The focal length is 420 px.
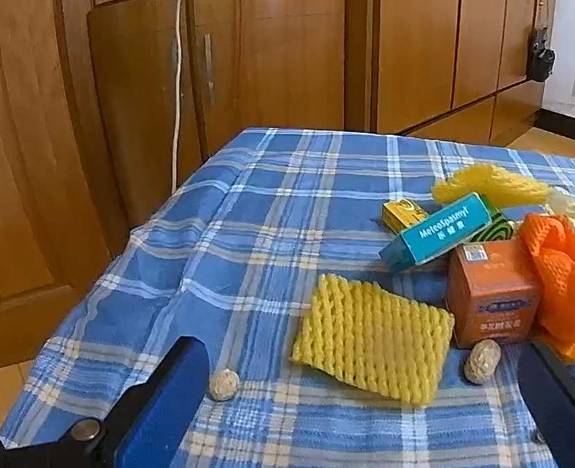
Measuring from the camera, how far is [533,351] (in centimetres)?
9.0

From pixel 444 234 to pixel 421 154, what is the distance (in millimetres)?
273

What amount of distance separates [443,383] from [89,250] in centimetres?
86.0

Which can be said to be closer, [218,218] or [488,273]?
[488,273]

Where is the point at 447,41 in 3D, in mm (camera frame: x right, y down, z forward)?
(440, -557, 1040)

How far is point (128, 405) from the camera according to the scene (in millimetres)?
83

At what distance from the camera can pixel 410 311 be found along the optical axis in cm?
21.4

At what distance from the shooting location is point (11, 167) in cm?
69.5

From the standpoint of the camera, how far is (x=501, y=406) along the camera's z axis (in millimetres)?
187

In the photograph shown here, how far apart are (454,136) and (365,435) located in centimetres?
130.3

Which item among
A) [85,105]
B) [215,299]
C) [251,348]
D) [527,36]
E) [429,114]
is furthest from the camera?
[527,36]

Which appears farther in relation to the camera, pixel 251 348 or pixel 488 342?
pixel 251 348

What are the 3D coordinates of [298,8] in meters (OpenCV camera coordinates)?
(0.007, -0.470, 0.784)

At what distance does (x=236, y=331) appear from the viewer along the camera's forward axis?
0.834 ft

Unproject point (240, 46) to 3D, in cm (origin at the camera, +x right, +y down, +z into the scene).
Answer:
(-10.7, -37.4, 78.0)

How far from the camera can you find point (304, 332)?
224 millimetres

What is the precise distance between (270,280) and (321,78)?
718 millimetres

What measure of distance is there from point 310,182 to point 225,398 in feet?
0.82

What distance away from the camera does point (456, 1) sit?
998 millimetres

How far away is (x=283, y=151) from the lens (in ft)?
1.55

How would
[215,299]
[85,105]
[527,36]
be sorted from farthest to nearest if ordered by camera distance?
[527,36] → [85,105] → [215,299]

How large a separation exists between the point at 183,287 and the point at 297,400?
11.1 cm

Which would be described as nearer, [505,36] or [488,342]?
[488,342]
